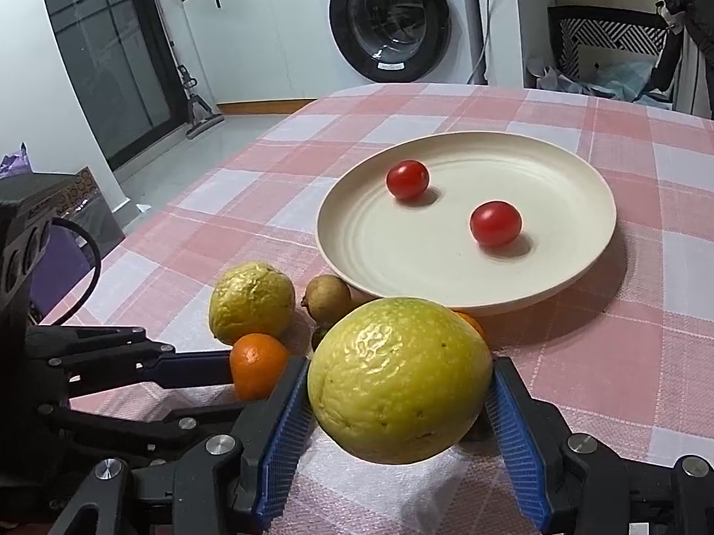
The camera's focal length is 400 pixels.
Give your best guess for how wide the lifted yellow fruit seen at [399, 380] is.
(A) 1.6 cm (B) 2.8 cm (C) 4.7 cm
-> (C)
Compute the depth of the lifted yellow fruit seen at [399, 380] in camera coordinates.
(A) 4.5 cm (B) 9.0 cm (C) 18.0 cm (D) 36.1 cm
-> (B)
